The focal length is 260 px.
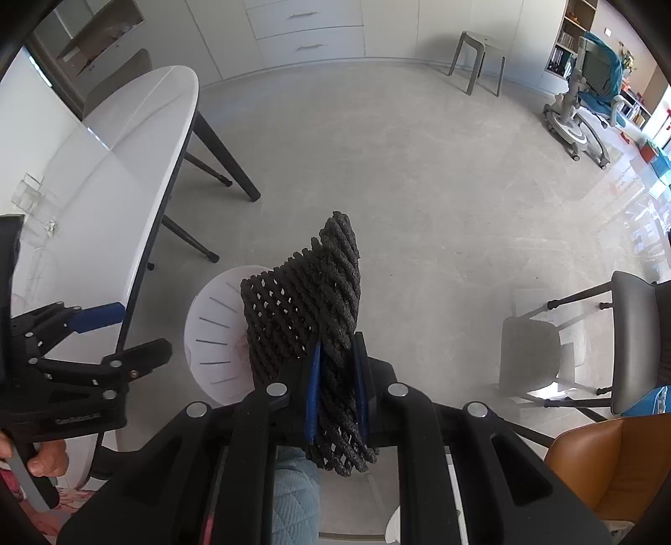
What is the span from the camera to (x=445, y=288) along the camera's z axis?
905mm

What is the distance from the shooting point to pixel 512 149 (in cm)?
109.2

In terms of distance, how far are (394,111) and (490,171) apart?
626mm

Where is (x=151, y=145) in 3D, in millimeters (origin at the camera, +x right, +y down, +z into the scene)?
(-274, -197, 278)

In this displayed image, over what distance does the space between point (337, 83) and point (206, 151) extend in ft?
3.129

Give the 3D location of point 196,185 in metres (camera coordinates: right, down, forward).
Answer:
(-0.753, -0.499, 1.204)

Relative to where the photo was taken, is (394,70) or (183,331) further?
(394,70)

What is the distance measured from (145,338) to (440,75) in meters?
2.458

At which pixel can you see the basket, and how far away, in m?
(214,336), 0.480 m

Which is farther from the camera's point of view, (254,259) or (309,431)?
(254,259)

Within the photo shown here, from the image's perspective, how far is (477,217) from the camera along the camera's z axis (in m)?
0.982

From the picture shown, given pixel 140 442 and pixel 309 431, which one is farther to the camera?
pixel 140 442

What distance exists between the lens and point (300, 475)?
17.47 inches

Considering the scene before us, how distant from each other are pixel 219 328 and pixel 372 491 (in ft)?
2.622

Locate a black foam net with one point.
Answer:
(306, 302)

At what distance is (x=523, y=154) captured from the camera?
1078 millimetres

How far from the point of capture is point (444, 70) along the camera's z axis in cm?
137.0

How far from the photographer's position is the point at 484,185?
103.0 centimetres

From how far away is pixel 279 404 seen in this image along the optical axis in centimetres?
7.2
